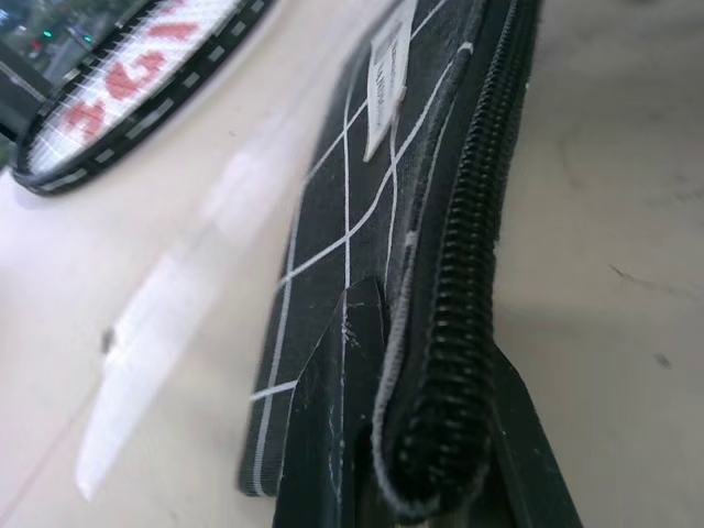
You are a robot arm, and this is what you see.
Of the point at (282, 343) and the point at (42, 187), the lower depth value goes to the point at (282, 343).
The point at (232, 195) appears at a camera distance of 23 cm.
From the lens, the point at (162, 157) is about 29 cm away.
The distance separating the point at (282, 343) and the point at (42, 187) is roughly 31 cm.
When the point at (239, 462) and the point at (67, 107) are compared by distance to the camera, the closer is the point at (239, 462).
